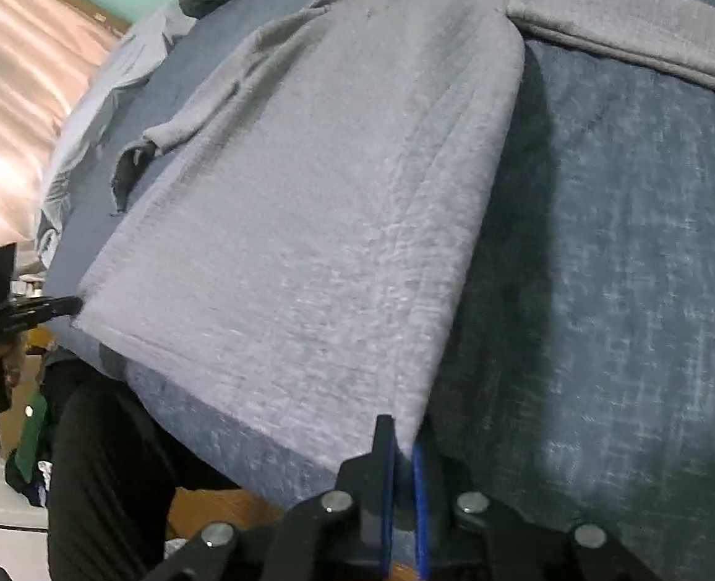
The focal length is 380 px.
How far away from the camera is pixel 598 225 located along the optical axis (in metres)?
0.196

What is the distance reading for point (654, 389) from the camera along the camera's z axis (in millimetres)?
143

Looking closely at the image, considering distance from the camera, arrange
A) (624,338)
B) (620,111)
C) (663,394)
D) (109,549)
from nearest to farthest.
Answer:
(663,394) → (624,338) → (620,111) → (109,549)

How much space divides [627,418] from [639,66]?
298mm

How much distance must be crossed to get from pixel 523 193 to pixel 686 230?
0.112 metres

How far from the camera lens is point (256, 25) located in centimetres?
68.0

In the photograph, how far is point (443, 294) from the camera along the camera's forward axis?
0.482 feet

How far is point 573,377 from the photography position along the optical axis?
0.566 feet

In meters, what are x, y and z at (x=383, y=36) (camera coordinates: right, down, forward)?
(0.020, -0.303, 0.380)

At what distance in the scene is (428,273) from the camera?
0.152 metres

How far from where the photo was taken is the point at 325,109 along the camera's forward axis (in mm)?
358

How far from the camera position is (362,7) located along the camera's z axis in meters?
0.447

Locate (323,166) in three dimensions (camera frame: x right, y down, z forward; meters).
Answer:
(-0.030, -0.104, 0.307)

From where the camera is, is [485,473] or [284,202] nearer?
[485,473]

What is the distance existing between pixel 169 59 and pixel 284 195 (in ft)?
3.842

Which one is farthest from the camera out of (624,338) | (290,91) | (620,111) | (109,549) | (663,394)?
(290,91)

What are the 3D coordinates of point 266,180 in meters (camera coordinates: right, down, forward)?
(-0.087, -0.105, 0.345)

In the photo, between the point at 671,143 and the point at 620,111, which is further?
the point at 620,111

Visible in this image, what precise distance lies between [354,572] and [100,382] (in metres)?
0.551

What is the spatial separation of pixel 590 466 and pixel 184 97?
2.964ft

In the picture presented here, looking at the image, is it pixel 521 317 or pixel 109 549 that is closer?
pixel 521 317

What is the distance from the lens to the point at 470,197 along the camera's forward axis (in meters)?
0.165

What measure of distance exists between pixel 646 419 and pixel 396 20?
18.88 inches
